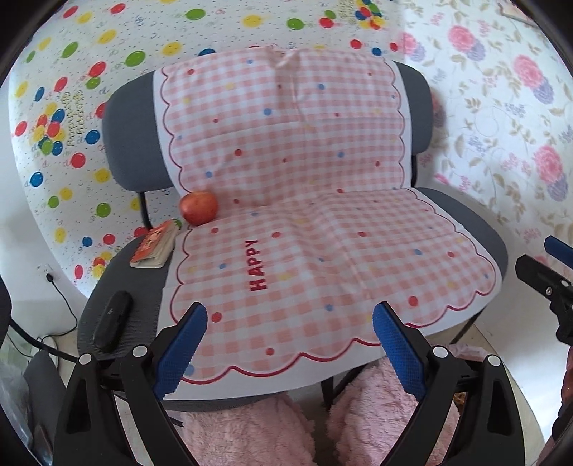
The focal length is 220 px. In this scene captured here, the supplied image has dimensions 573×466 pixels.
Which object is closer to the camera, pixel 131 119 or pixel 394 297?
pixel 394 297

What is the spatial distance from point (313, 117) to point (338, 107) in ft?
0.216

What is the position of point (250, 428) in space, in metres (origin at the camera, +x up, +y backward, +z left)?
(-0.216, -0.191, 0.045)

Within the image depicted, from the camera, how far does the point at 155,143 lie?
35.8 cm

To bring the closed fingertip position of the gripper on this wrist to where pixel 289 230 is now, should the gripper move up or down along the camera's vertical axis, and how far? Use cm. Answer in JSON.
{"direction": "up", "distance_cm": 5.9}

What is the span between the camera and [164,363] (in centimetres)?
6.3

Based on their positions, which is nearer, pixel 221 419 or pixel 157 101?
pixel 221 419

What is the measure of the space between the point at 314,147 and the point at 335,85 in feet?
0.513

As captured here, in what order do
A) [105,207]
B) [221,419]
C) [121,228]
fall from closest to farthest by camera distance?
[221,419], [105,207], [121,228]

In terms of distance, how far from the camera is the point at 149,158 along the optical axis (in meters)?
0.370

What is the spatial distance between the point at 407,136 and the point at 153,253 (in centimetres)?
63.2

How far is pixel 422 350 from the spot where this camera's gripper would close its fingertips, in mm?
82

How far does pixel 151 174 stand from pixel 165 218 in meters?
0.227

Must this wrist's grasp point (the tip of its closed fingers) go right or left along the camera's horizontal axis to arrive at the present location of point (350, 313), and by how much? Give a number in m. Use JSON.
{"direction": "right", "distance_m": 0.077}

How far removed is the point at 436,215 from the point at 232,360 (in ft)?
1.574

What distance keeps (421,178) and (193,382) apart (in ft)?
3.134

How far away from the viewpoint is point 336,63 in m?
0.363

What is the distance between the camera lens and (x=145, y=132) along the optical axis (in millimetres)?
342

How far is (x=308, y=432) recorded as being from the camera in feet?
0.830

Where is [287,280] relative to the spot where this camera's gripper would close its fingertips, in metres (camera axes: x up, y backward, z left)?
(-0.012, -0.161, 0.002)

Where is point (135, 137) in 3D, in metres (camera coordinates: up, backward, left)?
(0.226, -0.340, 0.322)

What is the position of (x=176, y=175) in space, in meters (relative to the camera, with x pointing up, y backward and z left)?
(0.148, -0.409, 0.238)

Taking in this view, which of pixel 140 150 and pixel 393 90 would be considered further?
pixel 393 90

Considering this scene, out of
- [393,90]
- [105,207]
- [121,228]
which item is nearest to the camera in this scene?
[393,90]

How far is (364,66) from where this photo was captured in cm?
37.5

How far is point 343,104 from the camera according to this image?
403 millimetres

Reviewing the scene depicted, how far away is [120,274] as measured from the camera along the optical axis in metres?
0.317
